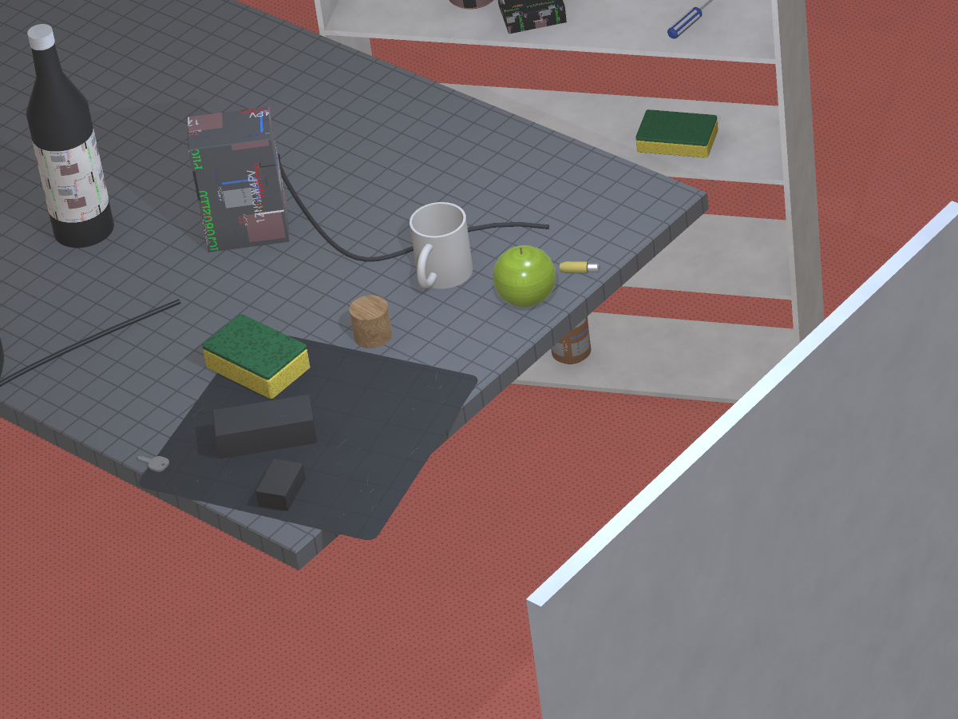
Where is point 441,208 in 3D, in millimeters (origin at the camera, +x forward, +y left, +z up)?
(4458, 45, 182)

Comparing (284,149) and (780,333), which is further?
(780,333)

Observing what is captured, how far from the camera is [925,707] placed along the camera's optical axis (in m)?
4.667

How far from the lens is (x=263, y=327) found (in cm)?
437.9

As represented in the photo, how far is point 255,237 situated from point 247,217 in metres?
0.032

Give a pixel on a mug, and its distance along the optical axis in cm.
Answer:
(441, 245), 441.3 cm

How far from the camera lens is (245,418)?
4258 mm

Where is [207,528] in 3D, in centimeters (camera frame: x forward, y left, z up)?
(555.9, 40.7, -25.3)

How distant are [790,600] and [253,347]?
0.691 metres

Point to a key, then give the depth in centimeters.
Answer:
(156, 462), 426.6 centimeters

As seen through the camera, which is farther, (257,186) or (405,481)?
(257,186)

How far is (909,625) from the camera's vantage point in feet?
14.915

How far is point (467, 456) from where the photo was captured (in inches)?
221.25

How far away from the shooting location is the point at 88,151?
4516 millimetres

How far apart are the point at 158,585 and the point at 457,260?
1.219 meters

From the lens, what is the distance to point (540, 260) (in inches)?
172.33

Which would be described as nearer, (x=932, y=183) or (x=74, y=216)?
(x=74, y=216)

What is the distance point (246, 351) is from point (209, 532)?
124.0cm

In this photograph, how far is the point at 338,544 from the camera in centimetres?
550.2
